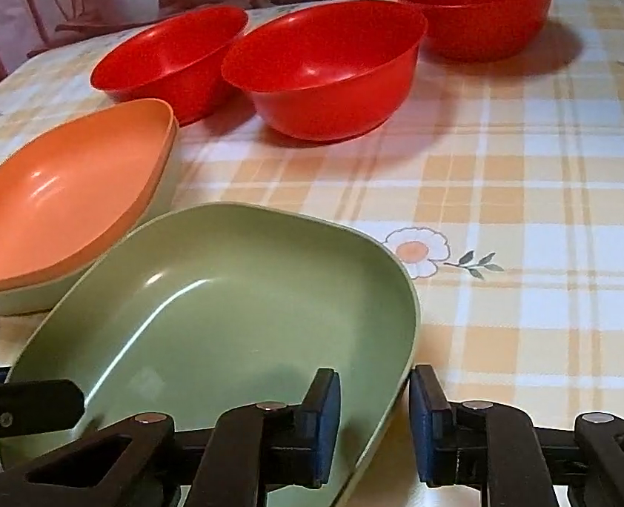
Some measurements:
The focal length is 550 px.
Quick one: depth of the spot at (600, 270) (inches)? Approx. 8.0 inches
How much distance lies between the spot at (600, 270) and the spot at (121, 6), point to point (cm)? Approx. 70.7 centimetres
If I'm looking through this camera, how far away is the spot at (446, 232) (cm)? Approx. 24.2 centimetres
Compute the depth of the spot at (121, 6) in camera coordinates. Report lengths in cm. Approx. 68.4 centimetres
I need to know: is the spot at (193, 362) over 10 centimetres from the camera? Yes
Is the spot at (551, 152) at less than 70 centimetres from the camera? Yes
